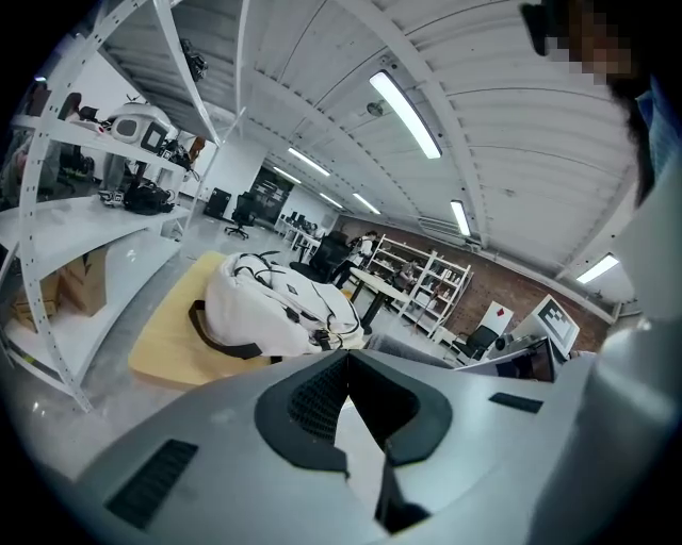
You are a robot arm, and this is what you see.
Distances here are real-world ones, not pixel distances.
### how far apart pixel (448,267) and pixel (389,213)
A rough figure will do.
Approx. 2.5 m

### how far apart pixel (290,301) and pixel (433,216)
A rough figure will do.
Approx. 4.8 m

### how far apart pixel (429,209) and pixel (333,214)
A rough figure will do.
Approx. 3.1 m

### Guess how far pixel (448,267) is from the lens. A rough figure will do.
Approx. 3.9 m

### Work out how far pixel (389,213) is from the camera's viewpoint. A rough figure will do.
Approx. 5.1 m

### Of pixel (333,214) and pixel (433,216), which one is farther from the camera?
Pixel (333,214)

